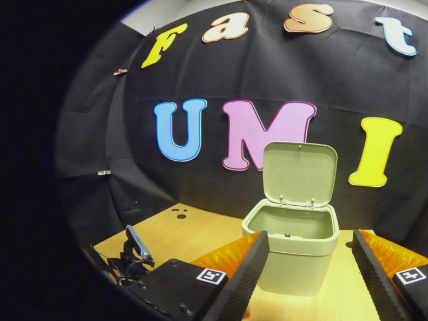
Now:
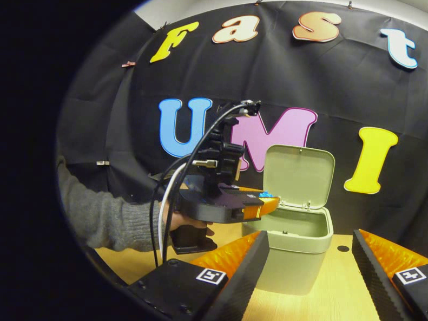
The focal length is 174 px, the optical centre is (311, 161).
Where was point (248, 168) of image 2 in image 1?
[248, 167]
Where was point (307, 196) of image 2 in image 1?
[310, 194]
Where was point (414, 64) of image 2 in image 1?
[413, 51]
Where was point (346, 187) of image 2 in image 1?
[350, 181]
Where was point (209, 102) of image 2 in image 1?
[204, 102]
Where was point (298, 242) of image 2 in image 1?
[302, 245]
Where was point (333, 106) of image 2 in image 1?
[332, 98]
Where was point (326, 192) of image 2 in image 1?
[330, 188]
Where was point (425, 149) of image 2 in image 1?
out of view
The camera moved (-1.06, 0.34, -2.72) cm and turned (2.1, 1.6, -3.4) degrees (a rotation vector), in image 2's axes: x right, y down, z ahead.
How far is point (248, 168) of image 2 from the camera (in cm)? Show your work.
Match in image 1: (248, 167)
Lens distortion: small
Without the rotation = (248, 167) rotated by (-2.1, -1.6, 3.4) degrees = (242, 170)
Disparity in x = 242 − 248 = -6 px, too small to triangulate
Depth by eye ≈ 64.7 cm
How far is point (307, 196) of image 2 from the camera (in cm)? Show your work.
Match in image 1: (310, 194)
Lens distortion: too large to triangulate
Depth by eye ≈ 49.9 cm
